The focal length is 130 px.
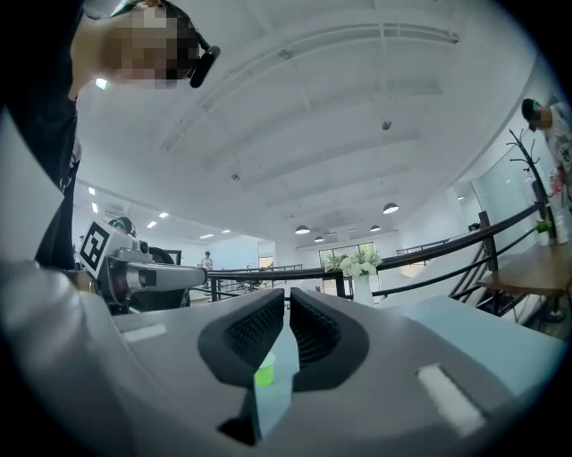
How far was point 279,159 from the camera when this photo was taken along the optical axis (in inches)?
131.72

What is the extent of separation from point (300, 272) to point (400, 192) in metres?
6.061

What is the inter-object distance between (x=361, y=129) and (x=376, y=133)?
455mm

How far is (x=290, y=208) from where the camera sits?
222.66 inches

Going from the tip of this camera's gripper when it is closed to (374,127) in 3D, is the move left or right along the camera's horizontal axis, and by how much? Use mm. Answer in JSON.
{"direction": "right", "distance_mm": 1979}

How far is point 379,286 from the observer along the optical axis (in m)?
5.826

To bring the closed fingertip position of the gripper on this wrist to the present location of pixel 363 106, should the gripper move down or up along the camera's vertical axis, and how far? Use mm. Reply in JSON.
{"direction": "up", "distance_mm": 2242}

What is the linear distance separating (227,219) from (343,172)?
3855 millimetres

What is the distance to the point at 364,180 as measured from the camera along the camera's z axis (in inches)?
165.17

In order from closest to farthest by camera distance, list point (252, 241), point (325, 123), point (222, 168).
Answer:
point (325, 123)
point (222, 168)
point (252, 241)

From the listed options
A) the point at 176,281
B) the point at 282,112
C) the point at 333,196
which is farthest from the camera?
the point at 333,196

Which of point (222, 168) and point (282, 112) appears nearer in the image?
point (282, 112)

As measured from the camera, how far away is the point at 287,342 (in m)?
0.442

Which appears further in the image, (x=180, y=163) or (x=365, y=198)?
(x=365, y=198)

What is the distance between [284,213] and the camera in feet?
19.747

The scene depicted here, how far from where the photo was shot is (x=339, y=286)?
35.32 inches

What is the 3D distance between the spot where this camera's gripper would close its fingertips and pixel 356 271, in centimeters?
50.6

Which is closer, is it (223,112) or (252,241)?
(223,112)

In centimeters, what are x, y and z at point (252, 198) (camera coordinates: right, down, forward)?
(-130.4, -80.2, 474.2)

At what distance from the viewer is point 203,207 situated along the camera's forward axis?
3067mm

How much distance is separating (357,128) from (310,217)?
4411 mm

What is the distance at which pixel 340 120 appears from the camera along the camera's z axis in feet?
7.658

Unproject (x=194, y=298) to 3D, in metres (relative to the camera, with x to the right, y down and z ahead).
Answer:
(-0.954, 0.793, 1.085)

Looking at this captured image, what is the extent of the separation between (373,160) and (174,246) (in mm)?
8403

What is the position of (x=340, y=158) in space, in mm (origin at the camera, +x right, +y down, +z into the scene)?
(1456, -1727, 3393)

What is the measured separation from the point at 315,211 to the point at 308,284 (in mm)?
4331

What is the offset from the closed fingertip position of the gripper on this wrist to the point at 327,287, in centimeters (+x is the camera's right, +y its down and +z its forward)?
(228.4, 387.2, 706.2)
